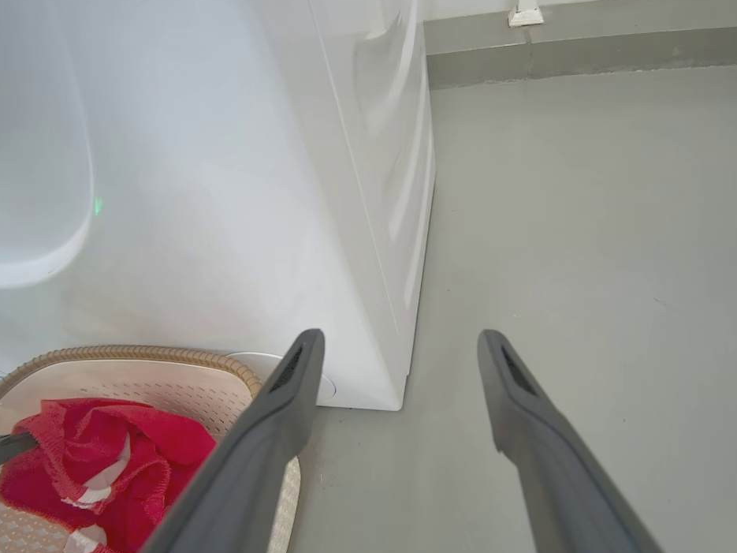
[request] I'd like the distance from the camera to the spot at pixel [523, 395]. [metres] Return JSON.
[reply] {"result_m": 0.079}
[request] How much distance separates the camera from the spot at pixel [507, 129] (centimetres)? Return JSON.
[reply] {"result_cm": 76.6}
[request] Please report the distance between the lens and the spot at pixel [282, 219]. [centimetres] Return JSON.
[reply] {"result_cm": 21.1}
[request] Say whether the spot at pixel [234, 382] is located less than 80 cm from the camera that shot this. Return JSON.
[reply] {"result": true}
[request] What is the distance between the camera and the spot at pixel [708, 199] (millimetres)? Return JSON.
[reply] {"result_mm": 535}
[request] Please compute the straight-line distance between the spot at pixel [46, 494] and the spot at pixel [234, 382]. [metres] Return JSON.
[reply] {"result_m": 0.177}
